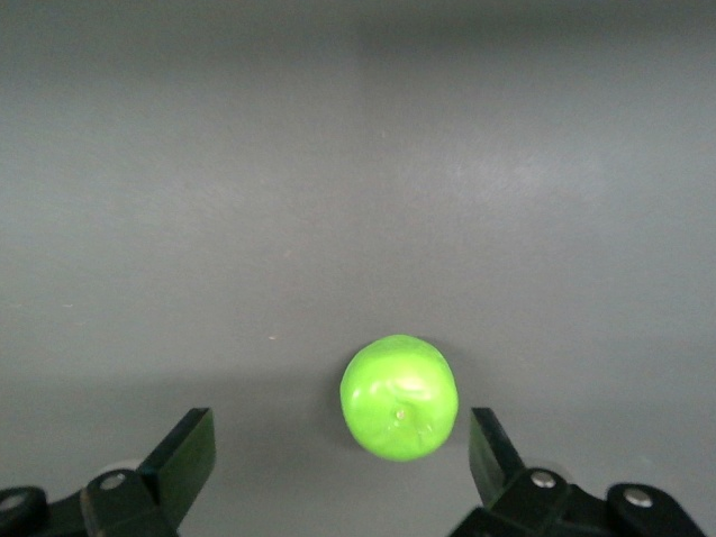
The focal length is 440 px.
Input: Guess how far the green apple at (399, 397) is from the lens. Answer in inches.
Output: Looks like 9.9 inches.
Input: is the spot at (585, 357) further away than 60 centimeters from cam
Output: No
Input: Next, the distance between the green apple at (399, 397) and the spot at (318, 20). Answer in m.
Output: Straight line: 0.279 meters.
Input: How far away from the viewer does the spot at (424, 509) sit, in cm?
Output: Close to 32.3 centimeters.
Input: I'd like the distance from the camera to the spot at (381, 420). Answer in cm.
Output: I'd estimate 25.3 centimeters.
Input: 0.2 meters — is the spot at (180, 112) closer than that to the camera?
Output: No
